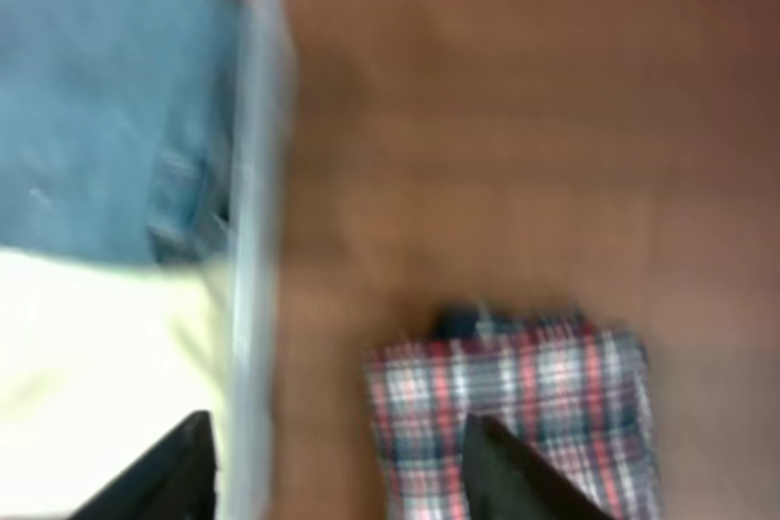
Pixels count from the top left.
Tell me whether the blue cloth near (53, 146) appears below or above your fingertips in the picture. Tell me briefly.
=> In the picture, the blue cloth near (53, 146) is above the fingertips.
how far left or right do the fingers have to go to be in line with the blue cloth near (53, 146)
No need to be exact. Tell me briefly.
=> Looks like 177 millimeters to the left.
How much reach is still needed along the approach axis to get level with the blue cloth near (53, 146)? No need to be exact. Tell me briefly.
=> 236 millimeters.
